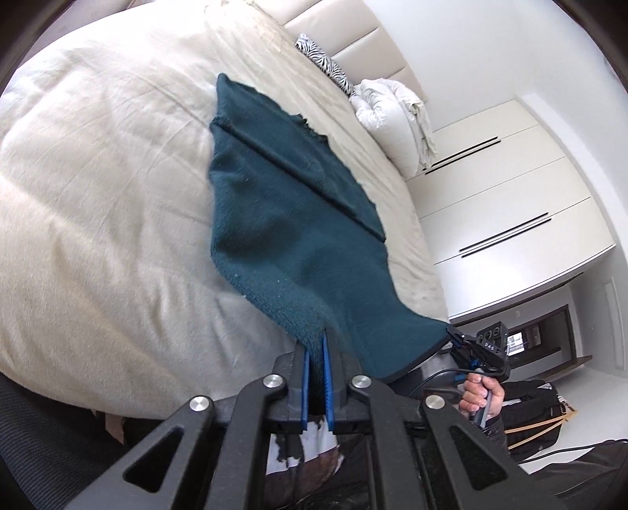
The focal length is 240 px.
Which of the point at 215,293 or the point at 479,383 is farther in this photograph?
the point at 479,383

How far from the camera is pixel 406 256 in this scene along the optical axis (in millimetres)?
767

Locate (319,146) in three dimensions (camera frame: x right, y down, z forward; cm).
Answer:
(1.1, -27.5, 48.5)

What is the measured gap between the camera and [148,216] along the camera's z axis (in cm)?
14.9

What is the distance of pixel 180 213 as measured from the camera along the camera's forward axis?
6.86 inches

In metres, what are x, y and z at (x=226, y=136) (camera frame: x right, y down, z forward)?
(-0.104, -0.157, 0.238)

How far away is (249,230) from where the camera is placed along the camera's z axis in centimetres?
22.5

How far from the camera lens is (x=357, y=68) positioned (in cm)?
139.9

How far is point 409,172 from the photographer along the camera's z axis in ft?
5.186

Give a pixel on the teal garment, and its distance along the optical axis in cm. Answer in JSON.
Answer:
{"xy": [291, 220], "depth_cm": 29.6}

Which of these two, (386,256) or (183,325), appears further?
(386,256)

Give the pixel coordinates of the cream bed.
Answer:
(98,177)

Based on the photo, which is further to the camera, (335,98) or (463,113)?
(463,113)

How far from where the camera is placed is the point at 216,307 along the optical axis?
0.177m

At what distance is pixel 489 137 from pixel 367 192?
2.353 metres

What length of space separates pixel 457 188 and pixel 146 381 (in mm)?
2553

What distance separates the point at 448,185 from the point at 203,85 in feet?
7.943

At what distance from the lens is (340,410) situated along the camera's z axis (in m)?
0.071

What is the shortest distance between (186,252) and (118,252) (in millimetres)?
58
